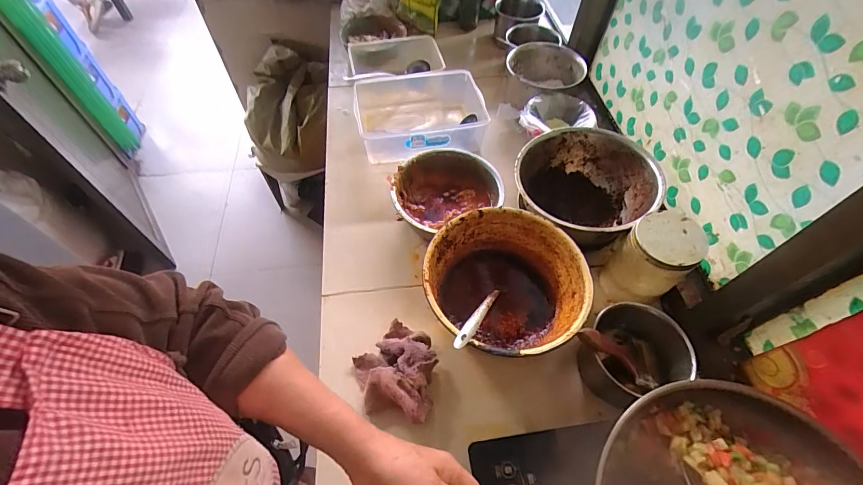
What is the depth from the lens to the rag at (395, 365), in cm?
59.5
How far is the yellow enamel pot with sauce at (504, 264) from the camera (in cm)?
62.7
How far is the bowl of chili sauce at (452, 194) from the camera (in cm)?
76.6
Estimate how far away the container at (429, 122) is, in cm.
91.0
